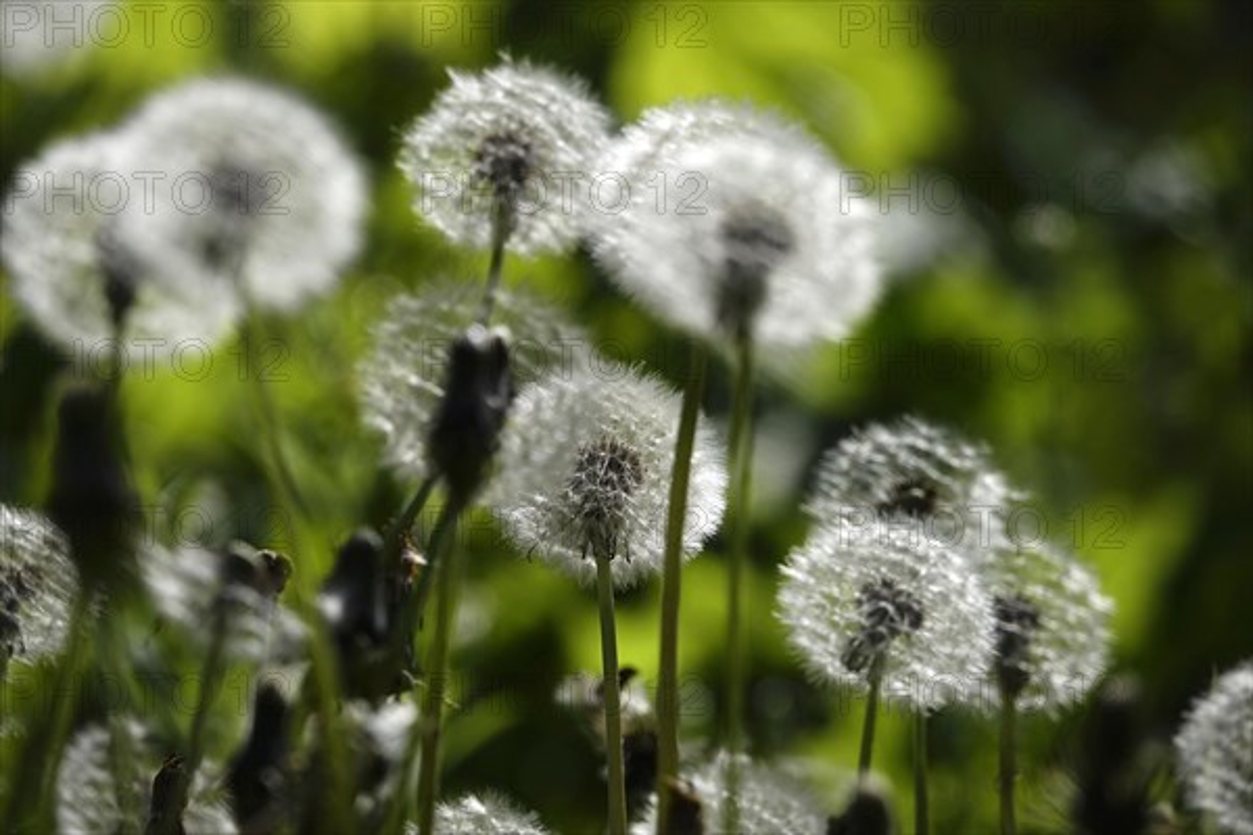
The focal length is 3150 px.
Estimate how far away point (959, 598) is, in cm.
53.4
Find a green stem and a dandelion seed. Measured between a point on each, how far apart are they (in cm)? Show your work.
Green stem: at (270, 416), depth ≈ 46.3 cm
Dandelion seed: at (736, 228), depth ≈ 50.8 cm
Gap across the image ≈ 7.6 cm
Depth gap = 50.8 − 46.3 = 4.5 cm
Straight-line distance = √(gap across the image² + depth gap²) = √(7.6² + 4.5²) = 8.8 cm
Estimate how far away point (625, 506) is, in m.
0.535
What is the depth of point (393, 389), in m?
0.535
